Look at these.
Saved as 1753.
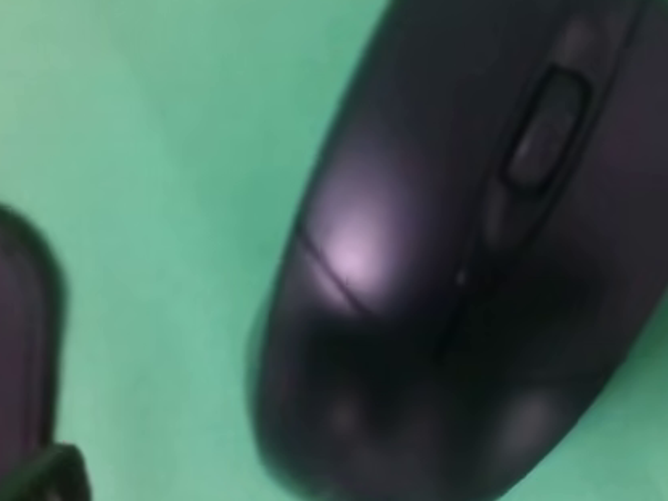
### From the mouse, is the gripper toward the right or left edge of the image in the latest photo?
left

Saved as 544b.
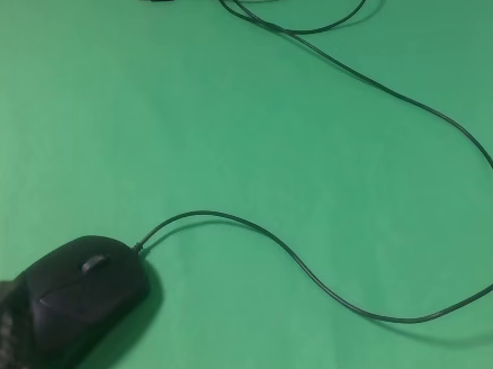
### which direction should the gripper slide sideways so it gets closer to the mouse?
left

